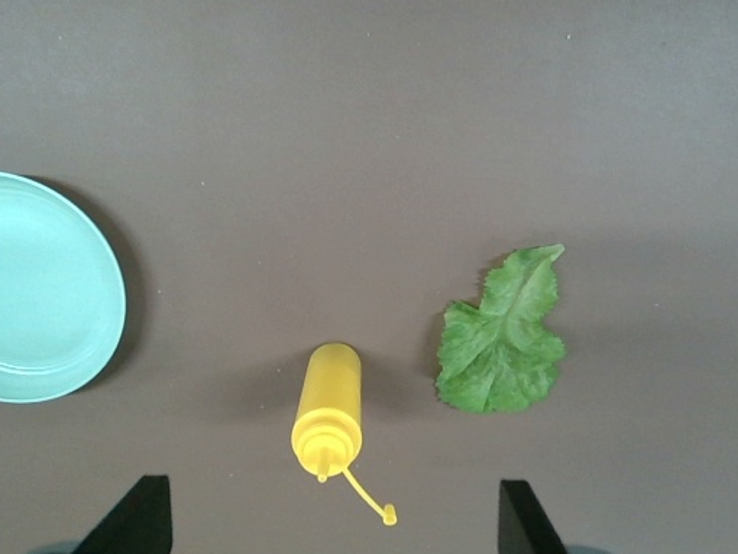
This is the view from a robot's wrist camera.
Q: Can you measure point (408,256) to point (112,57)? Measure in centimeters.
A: approx. 28.5cm
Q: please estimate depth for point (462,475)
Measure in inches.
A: approx. 21.3in
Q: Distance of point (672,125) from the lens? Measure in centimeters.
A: approx. 46.1cm
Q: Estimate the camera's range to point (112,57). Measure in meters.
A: approx. 0.442m
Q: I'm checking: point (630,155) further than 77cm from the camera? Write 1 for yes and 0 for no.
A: 0
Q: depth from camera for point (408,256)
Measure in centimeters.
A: approx. 48.5cm
